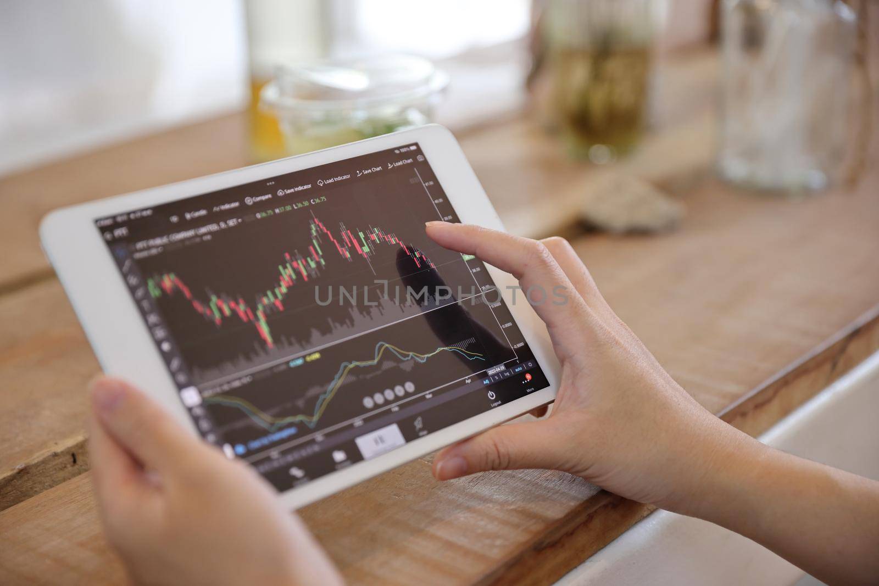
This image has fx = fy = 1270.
Query: Depth estimate for the glass bowl with lid at pixel (351, 98), please.
Result: 80.5 cm.
Query: Please report the distance between the lens and the white tablet at pixel (307, 308).
Result: 54.3 cm.
Query: Say the depth of the stone object on table at pixel (628, 206).
Result: 86.2 cm.
